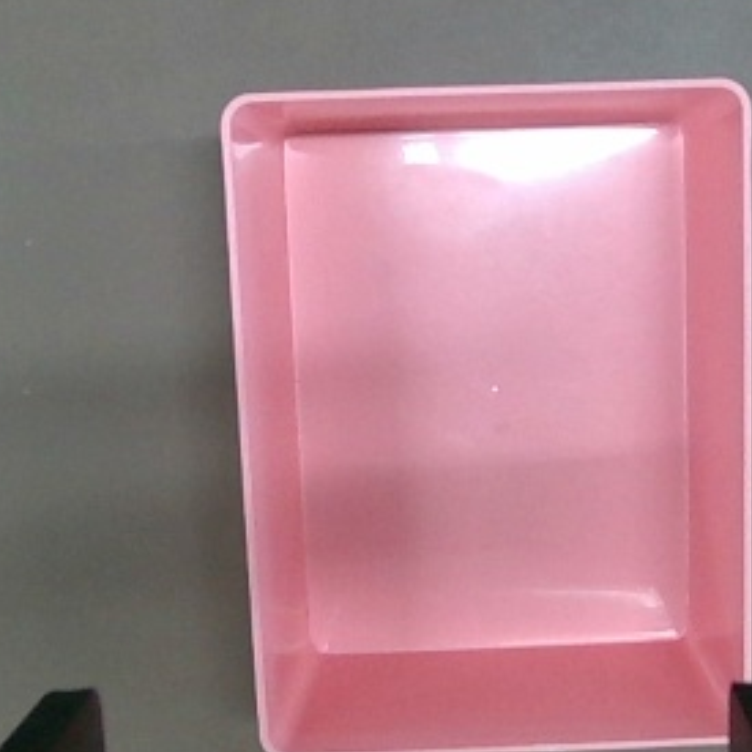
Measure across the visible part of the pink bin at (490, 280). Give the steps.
True span ≈ 32.0 cm
Opposite edges: (484, 89), (505, 751)
Apparent span = √((505 − 484)² + (751 − 89)²) = 662 px
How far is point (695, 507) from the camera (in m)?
0.591
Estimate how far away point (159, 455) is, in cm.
59.3
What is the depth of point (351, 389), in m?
0.592
